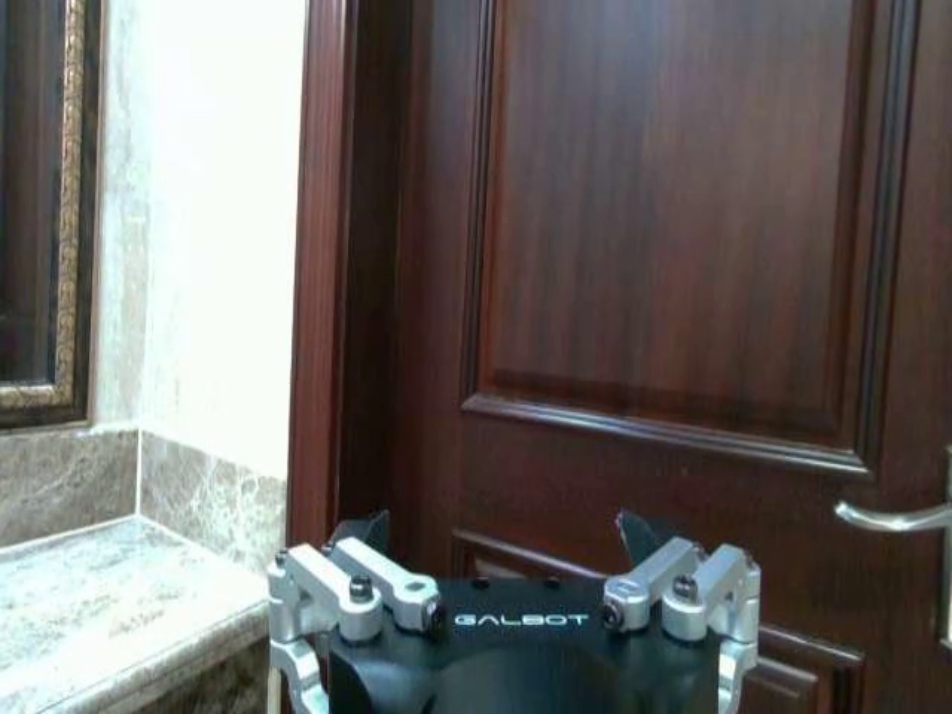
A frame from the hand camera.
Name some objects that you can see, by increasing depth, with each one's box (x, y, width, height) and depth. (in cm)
dark wooden door: [388, 0, 564, 713]; 52.3 cm
gold framed mirror: [0, 0, 101, 427]; 69.0 cm

